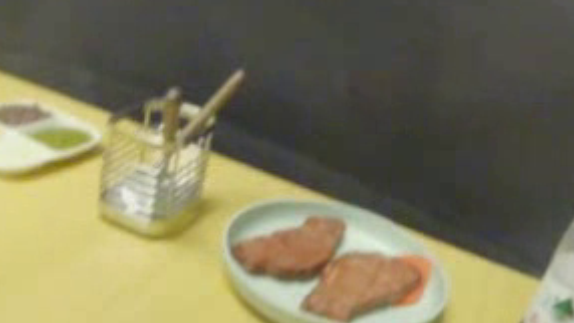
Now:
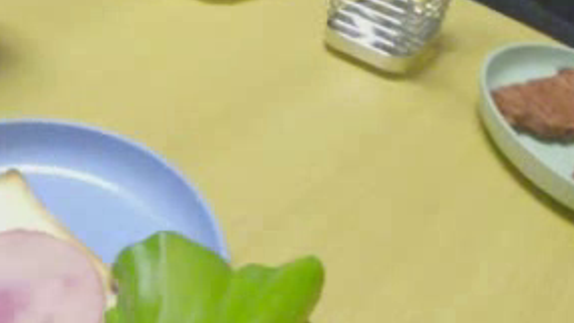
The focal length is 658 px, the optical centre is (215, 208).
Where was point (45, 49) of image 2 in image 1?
out of view
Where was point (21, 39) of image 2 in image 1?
out of view
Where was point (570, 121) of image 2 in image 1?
[307, 262]
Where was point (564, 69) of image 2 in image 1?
[311, 219]
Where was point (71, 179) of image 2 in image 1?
out of view
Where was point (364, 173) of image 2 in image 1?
[114, 315]
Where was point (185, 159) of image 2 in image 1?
out of view
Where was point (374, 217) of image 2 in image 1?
out of view
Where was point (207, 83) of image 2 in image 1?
out of view
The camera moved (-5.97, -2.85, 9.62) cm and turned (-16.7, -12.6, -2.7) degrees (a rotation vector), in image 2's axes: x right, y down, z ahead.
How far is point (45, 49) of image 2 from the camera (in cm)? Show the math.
Same point in image 1: out of view, so can't triangulate
Depth by eye ≈ 47.3 cm
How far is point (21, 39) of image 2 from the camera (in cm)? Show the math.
Same point in image 1: out of view, so can't triangulate
Depth by eye ≈ 48.1 cm
